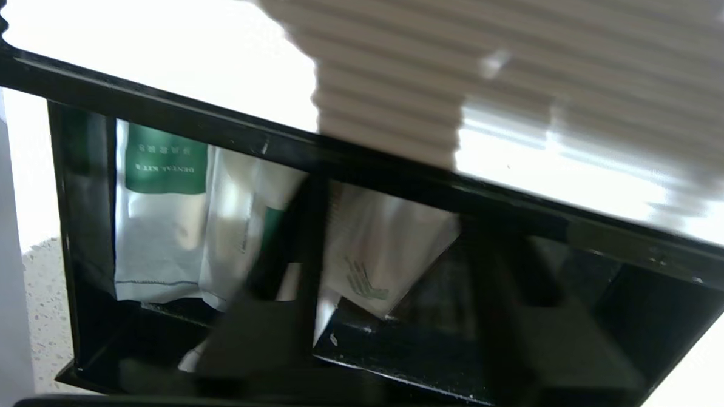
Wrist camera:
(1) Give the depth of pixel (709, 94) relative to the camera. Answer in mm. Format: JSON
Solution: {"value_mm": 87}
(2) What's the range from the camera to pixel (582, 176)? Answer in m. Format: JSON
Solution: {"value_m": 0.092}
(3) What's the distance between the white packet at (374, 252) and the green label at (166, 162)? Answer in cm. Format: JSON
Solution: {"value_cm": 8.0}
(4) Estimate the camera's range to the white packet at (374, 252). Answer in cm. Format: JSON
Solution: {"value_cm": 13.9}
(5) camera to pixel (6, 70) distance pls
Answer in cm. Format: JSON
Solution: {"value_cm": 9.3}
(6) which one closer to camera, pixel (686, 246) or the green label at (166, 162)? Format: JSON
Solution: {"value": "pixel (686, 246)"}
